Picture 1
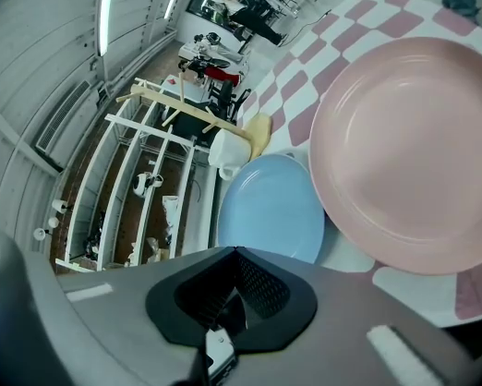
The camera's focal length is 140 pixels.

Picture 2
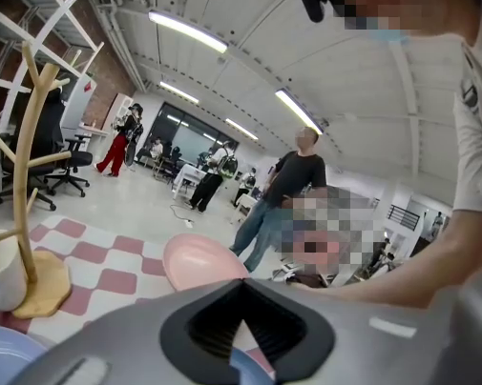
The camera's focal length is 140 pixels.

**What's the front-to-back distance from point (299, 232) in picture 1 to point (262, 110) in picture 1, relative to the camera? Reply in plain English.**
Along the depth axis, point (262, 110) in picture 1 lies beyond point (299, 232) in picture 1 by 16.8 cm.

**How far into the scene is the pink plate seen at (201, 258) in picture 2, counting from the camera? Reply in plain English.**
Along the camera's viewing axis, the pink plate seen at (201, 258) in picture 2 is 37.2 cm out.

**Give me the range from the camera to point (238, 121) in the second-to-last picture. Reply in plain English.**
From where the picture was taken, point (238, 121) in the second-to-last picture is about 50.5 cm away.

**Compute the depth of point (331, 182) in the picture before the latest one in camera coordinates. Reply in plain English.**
Judging by eye, point (331, 182) in the picture before the latest one is 15.8 cm from the camera.

